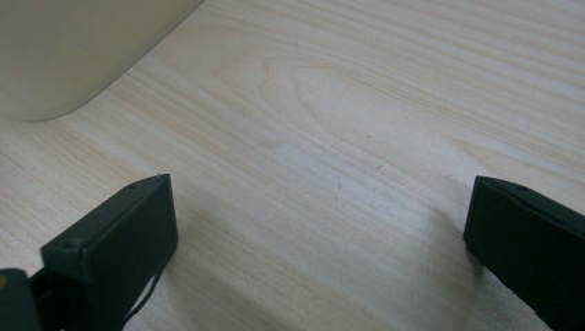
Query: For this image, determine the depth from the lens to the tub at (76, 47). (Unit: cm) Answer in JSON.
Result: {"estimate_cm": 10.6}
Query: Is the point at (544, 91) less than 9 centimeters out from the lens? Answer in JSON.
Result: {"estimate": false}
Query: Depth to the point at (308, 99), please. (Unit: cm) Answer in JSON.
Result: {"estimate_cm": 12.1}
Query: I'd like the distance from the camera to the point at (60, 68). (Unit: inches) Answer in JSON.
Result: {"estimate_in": 4.1}
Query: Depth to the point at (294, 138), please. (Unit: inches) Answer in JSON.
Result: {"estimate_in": 4.5}
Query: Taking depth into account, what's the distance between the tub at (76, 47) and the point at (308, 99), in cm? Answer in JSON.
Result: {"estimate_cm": 8.6}
